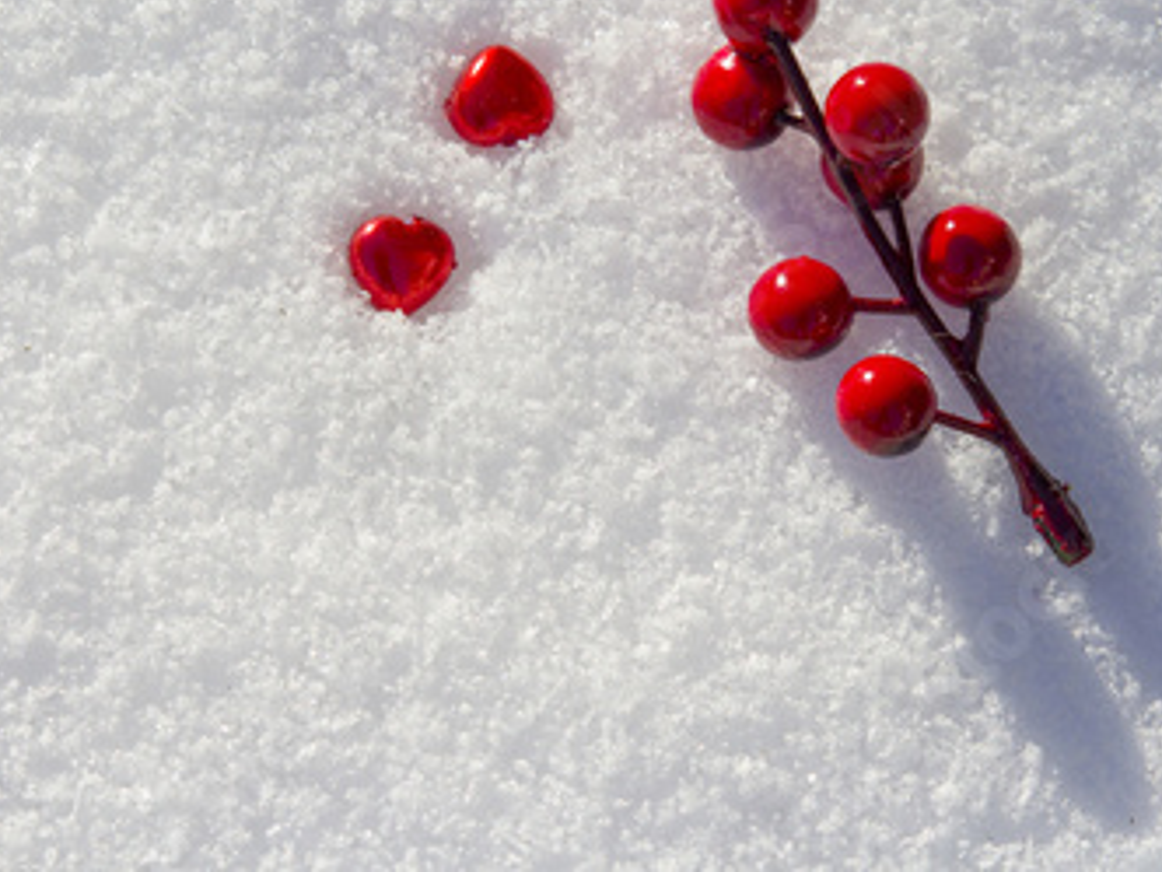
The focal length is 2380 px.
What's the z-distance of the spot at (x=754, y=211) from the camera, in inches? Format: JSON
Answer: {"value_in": 11.1}
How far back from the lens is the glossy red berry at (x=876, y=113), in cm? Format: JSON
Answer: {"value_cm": 25.9}
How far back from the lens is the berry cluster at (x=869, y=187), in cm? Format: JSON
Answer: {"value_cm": 26.9}
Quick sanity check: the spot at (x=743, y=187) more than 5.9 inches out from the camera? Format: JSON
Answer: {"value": true}
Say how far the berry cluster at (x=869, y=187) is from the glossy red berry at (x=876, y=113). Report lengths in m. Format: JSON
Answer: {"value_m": 0.013}
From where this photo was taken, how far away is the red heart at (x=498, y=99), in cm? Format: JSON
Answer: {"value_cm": 27.8}
